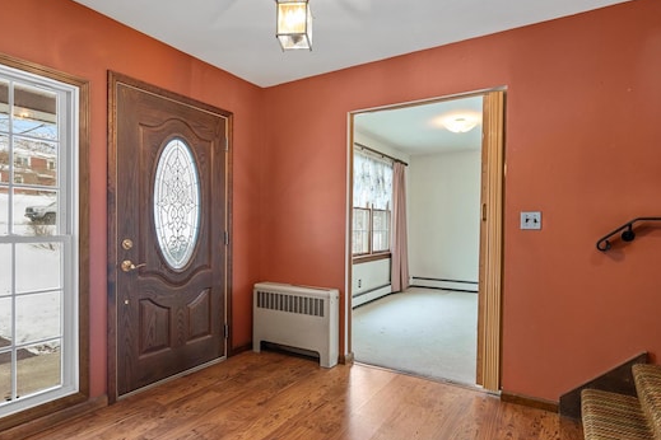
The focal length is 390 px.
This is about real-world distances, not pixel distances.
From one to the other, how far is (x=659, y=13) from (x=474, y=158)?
188 inches

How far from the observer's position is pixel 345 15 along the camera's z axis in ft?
8.32

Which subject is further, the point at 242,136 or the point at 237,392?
the point at 242,136

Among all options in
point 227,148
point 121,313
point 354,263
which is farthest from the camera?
point 354,263

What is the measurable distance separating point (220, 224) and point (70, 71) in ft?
5.09

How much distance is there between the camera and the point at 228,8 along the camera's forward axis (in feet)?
8.10

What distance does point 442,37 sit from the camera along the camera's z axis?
9.24 feet

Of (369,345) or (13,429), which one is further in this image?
(369,345)

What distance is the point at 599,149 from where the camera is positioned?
94.6 inches

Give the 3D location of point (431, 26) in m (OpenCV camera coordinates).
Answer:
(0.69, -1.33, 2.65)

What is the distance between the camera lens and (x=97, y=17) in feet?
8.27

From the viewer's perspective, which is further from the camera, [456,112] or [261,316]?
[456,112]

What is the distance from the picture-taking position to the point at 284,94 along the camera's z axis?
3769mm

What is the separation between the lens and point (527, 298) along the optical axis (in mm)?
2612

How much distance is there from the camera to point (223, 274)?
347 cm

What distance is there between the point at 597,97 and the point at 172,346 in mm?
3451

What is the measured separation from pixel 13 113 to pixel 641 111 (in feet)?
12.0

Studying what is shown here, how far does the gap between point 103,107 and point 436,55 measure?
241 centimetres

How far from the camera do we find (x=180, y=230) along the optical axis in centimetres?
310

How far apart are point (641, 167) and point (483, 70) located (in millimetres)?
1174

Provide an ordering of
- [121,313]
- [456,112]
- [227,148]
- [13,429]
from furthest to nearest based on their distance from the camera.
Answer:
1. [456,112]
2. [227,148]
3. [121,313]
4. [13,429]

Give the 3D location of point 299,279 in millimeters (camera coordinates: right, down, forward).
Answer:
(-292, 566, 3684)

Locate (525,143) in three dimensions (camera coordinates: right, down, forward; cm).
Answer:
(133, -52, 263)
